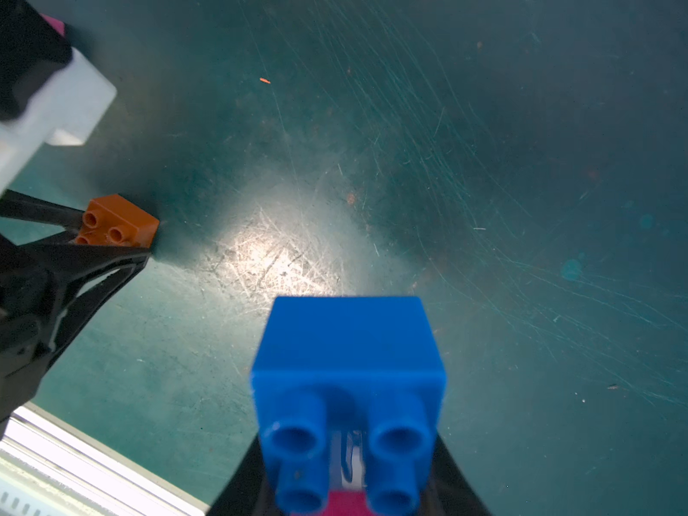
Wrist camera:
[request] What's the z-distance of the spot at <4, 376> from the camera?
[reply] 9.3 cm
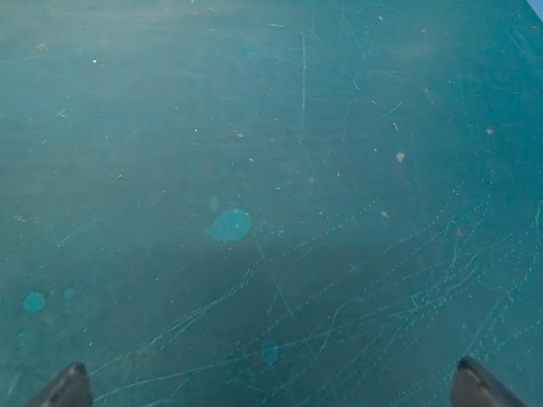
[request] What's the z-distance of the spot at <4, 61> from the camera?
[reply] 22.7 cm
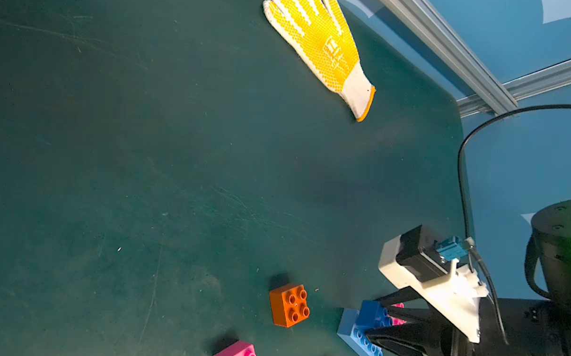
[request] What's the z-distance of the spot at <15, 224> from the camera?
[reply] 17.7 cm
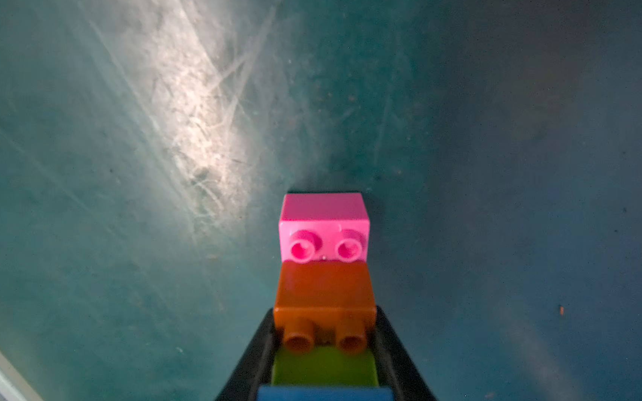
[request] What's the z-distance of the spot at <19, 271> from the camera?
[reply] 11.5 cm
